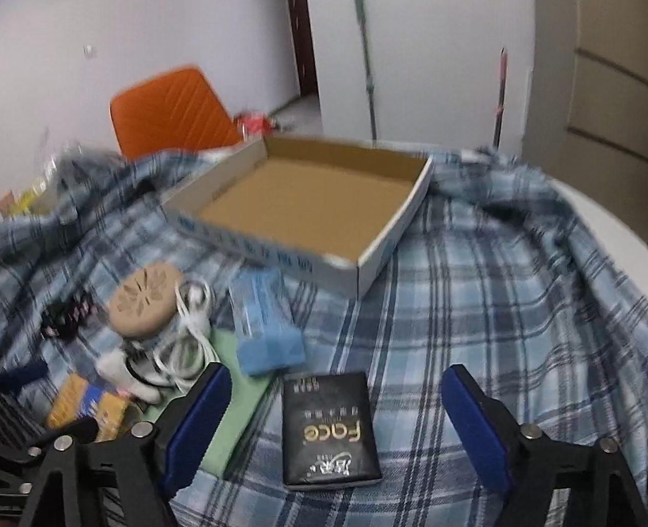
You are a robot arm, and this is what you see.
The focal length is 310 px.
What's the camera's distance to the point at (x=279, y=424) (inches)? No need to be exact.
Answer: around 6 in
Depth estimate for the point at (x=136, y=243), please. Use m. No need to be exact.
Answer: around 0.32 m
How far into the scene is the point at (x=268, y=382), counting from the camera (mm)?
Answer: around 179 mm
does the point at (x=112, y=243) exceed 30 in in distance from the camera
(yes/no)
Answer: no
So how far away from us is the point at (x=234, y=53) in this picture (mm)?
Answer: around 2407 mm
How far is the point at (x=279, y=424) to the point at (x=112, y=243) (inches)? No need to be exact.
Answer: around 12 in
